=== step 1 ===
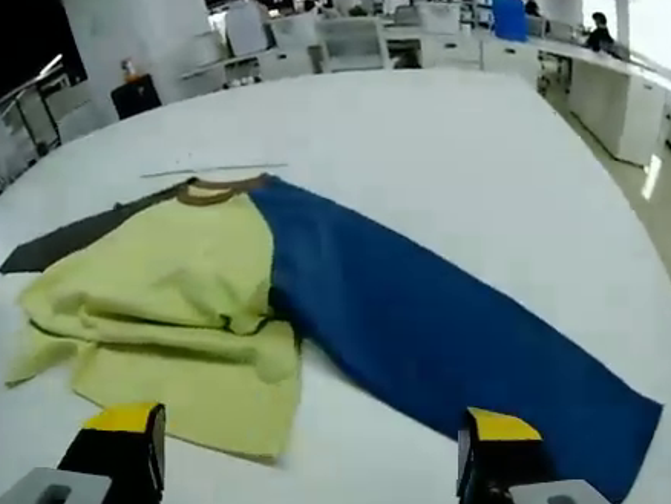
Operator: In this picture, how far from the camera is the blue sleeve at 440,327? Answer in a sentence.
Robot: The range from the camera to the blue sleeve at 440,327 is 8 inches.
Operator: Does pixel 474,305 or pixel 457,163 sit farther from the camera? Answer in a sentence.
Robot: Depth comparison of pixel 474,305 and pixel 457,163: the farther is pixel 457,163.
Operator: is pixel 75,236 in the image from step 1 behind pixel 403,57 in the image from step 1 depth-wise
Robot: no
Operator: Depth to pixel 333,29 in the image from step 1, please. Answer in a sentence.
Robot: Pixel 333,29 in the image from step 1 lies at roughly 73 inches from the camera.
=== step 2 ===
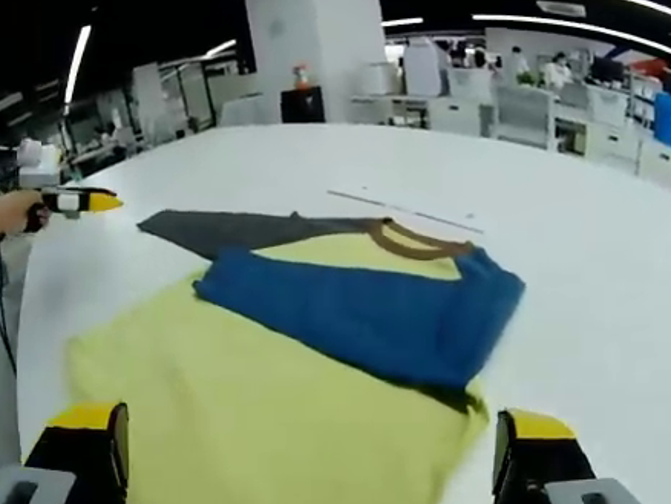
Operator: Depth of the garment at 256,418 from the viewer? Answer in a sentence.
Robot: From the viewpoint of this photo, the garment at 256,418 is 8 inches away.
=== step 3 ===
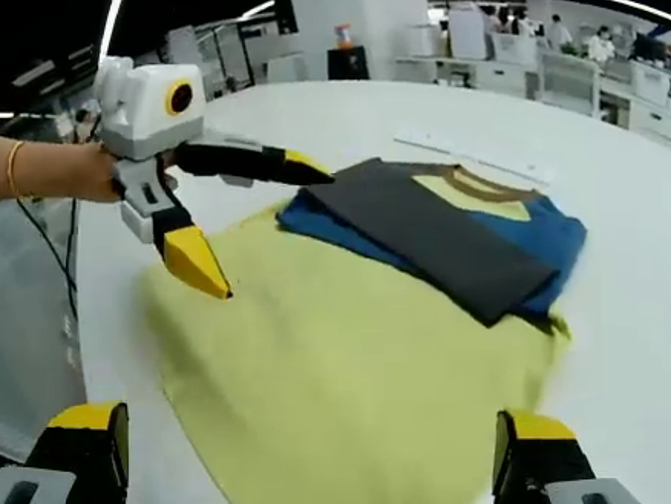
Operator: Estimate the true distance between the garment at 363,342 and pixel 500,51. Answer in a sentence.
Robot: The straight-line distance between the garment at 363,342 and pixel 500,51 is 100 inches.
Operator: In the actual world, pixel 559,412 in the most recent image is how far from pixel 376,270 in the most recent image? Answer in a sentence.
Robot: The vector from pixel 559,412 in the most recent image to pixel 376,270 in the most recent image has a length of 8 inches.
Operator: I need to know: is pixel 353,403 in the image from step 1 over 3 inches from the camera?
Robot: yes
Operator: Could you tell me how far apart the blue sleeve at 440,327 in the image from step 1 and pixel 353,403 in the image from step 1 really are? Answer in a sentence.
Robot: The vector from the blue sleeve at 440,327 in the image from step 1 to pixel 353,403 in the image from step 1 has a length of 3 inches.
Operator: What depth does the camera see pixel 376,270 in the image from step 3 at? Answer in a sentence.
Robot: The image puts pixel 376,270 in the image from step 3 at a depth of 11 inches.
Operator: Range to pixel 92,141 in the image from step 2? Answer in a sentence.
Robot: Along the camera's viewing axis, pixel 92,141 in the image from step 2 is 162 inches out.
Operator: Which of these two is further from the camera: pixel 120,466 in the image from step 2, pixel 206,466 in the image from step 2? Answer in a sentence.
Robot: Comparing pixel 206,466 in the image from step 2 and pixel 120,466 in the image from step 2, the more distant object is pixel 206,466 in the image from step 2.
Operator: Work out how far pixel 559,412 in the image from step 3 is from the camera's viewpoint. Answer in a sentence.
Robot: In camera coordinates, pixel 559,412 in the image from step 3 has a depth of 6 inches.
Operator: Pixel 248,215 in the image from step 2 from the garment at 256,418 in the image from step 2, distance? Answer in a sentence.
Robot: The straight-line distance between pixel 248,215 in the image from step 2 and the garment at 256,418 in the image from step 2 is 15 inches.
